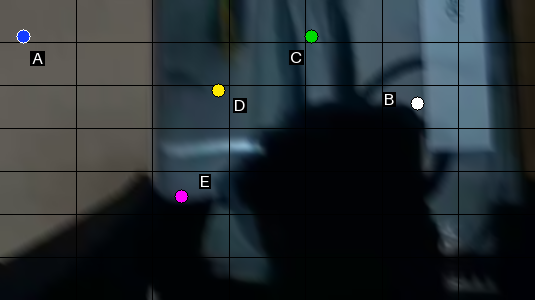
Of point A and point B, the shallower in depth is point B.
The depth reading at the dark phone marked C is 8.9 cm.
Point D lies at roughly 9.3 cm from the camera.
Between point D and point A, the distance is 7.8 cm.
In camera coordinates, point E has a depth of 9.5 cm.
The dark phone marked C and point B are 2.3 cm apart.
